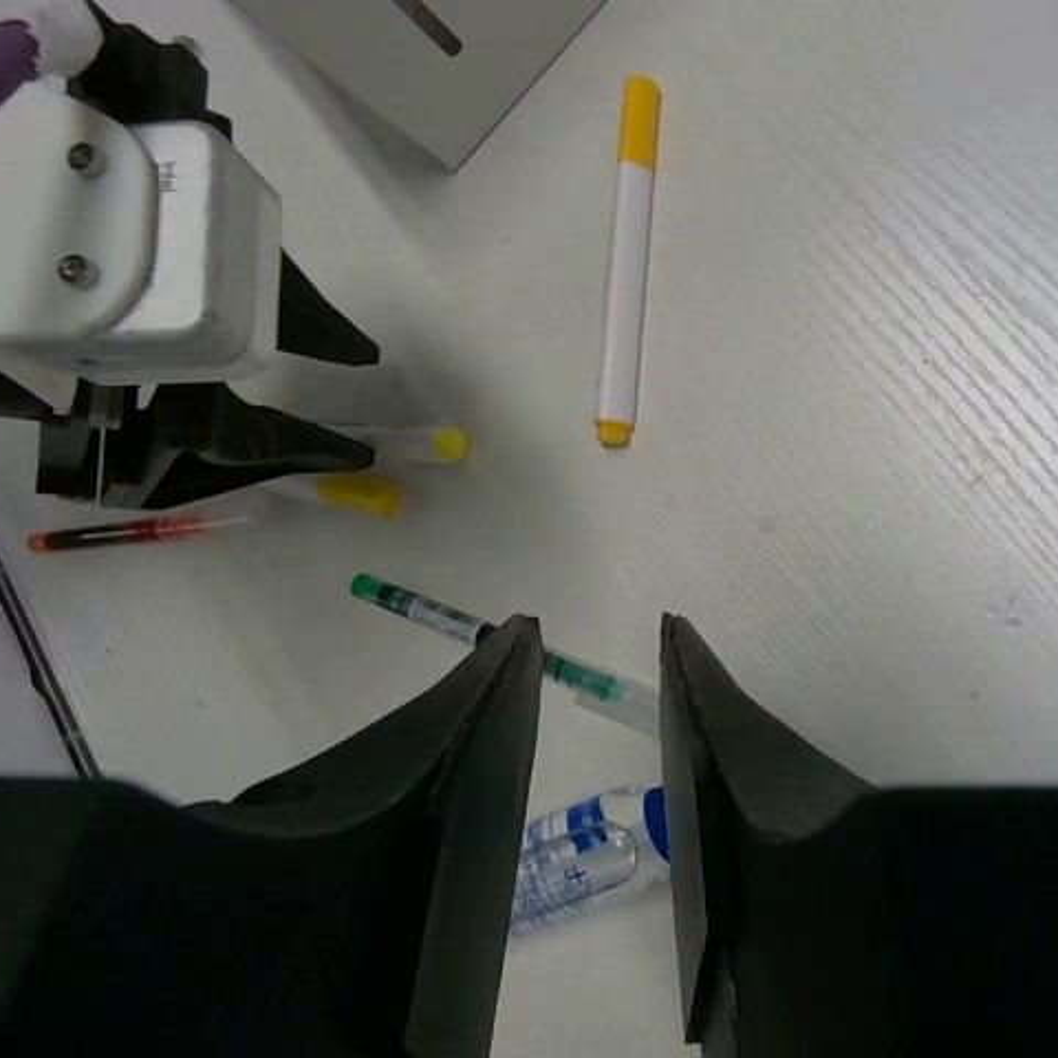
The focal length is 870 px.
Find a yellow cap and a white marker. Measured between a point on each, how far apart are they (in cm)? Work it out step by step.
Yellow cap: pixel (642, 93), depth ≈ 28.5 cm
White marker: pixel (618, 395), depth ≈ 28.3 cm
Difference across the image ≈ 10.1 cm
Depth difference = 28.5 - 28.3 = 0.2 cm
Total distance = sqrt(difference across the image^2 + depth difference^2) = sqrt(10.1^2 + 0.2^2) = 10.1 cm
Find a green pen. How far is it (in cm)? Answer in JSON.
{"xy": [622, 699], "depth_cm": 28.0}
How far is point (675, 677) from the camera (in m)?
0.12
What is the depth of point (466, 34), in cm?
27.6
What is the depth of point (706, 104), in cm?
28.3
